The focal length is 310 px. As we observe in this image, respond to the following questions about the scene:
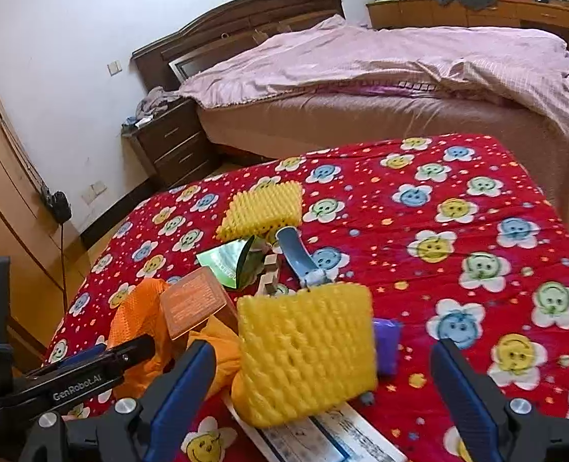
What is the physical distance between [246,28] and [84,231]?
191.4 centimetres

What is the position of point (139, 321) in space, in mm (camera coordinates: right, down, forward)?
(-119, 70, 223)

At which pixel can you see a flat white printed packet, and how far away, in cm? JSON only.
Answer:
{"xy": [334, 459], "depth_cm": 11.3}

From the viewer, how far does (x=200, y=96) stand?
5.622ft

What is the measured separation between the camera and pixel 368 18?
2.87 m

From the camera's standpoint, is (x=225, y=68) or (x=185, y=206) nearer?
(x=185, y=206)

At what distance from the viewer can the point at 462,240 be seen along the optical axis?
21.3 centimetres

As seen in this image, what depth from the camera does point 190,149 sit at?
1829 mm

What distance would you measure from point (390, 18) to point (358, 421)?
373.8 centimetres

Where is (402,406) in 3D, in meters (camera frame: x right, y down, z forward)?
(0.063, 0.095, 0.141)

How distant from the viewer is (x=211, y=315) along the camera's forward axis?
179 millimetres

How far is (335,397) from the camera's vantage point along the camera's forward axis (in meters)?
0.12

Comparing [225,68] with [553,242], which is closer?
[553,242]

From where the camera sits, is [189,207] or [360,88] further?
[360,88]

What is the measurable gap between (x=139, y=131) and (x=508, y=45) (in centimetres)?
196.1

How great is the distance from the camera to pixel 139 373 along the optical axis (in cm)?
19.4

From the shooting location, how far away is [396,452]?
10.9 centimetres

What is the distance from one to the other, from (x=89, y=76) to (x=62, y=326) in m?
1.95
